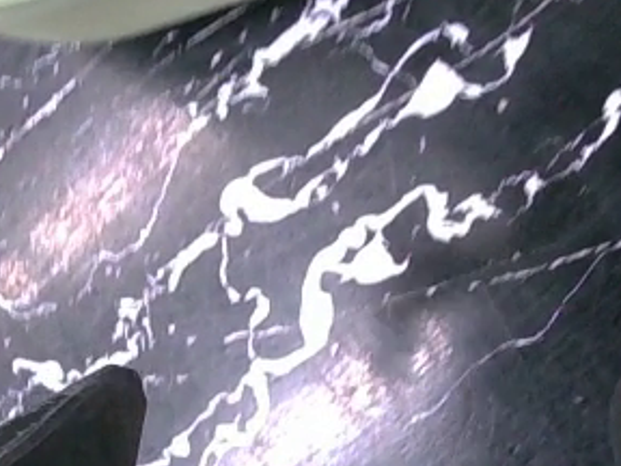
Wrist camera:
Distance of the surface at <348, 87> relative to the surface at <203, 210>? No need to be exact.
7 cm
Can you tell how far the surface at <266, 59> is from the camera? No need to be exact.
30 cm
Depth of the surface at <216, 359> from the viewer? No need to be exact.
31 cm
